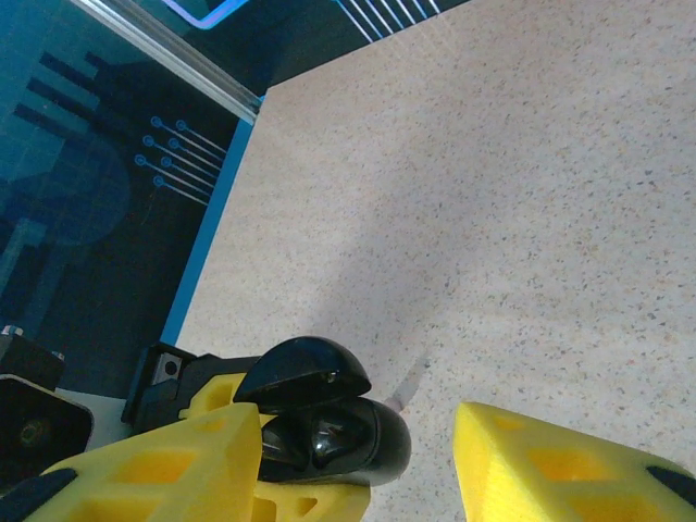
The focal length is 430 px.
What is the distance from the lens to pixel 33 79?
603mm

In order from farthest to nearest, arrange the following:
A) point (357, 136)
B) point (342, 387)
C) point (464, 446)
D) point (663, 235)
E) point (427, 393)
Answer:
point (357, 136), point (427, 393), point (663, 235), point (342, 387), point (464, 446)

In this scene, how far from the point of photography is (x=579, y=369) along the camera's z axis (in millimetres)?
288

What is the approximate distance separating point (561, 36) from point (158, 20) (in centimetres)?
61.9

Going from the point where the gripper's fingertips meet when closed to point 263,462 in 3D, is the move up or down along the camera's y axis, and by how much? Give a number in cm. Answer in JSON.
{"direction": "down", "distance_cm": 2.5}

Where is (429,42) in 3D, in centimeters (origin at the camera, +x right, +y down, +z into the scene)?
(9.7, -27.3, 51.8)

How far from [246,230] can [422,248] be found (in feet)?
1.086

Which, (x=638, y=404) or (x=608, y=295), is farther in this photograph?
(x=608, y=295)

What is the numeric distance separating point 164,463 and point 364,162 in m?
0.477

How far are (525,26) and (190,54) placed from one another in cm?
55.9

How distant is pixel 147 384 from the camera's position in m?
0.180

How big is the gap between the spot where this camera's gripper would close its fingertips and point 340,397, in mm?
32

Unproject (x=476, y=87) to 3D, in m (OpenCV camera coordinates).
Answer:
(0.132, -0.185, 0.440)

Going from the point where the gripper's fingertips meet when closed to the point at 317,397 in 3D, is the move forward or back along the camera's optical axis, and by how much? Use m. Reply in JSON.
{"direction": "forward", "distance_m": 0.032}

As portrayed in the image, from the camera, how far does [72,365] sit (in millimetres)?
644

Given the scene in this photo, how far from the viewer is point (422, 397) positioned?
359 mm

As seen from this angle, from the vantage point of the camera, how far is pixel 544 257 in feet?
1.089

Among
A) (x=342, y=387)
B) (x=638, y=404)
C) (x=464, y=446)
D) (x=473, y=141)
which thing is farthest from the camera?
(x=473, y=141)

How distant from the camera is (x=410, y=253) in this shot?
1.383 feet

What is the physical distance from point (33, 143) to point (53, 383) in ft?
2.044

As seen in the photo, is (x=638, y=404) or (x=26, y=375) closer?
(x=26, y=375)

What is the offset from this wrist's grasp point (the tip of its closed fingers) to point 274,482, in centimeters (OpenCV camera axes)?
(-2.4, 3.0, 3.3)

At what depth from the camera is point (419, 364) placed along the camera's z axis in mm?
371

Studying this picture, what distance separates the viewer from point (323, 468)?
0.117 metres

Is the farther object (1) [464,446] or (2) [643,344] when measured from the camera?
(2) [643,344]

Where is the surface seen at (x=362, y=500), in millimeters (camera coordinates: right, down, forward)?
(4, 71, 128)

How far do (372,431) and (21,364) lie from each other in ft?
0.363
